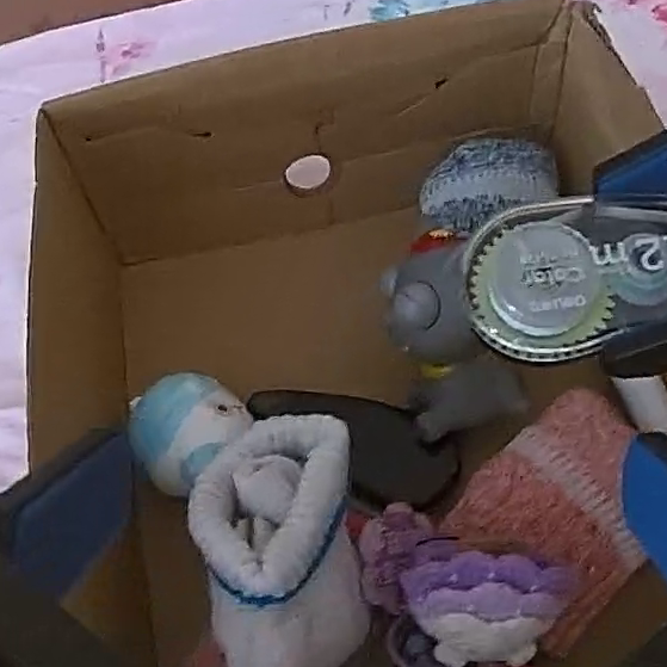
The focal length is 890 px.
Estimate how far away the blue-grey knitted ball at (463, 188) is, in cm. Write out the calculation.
Real size ≈ 6.3 cm
Endpoints: (417, 208), (550, 151)
Size in pixels = √((550 − 417)² + (208 − 151)²) = 145 px
Distance from the camera = focal length × real size / size in pixels = 890 × 6.3 / 145 = 38.7 cm
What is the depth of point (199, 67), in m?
0.327
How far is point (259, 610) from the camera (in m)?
0.242
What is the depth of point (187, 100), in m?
0.335
